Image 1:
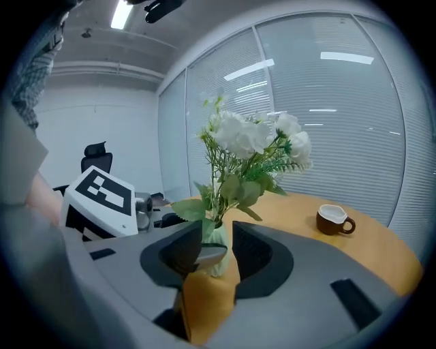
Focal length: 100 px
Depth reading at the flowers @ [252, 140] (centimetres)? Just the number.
10.9
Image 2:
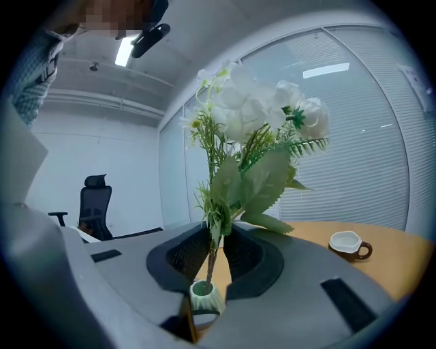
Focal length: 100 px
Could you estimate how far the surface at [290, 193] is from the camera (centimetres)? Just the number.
58.6
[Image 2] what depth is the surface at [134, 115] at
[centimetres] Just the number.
188.4
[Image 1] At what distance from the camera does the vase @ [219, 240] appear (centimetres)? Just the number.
13.3
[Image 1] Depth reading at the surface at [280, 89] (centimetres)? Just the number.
54.9
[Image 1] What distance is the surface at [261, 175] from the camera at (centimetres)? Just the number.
12.4
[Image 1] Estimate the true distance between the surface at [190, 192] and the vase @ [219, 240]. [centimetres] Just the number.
138.3
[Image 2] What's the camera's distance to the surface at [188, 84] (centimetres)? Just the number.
144.2
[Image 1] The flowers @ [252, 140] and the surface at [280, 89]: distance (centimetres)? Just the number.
81.9
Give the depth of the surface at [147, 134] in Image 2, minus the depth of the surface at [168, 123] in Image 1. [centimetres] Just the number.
46.6
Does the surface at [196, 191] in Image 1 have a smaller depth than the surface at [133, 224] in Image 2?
yep
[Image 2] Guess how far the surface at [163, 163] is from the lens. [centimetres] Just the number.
188.7
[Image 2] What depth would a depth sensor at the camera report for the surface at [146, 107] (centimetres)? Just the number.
168.5
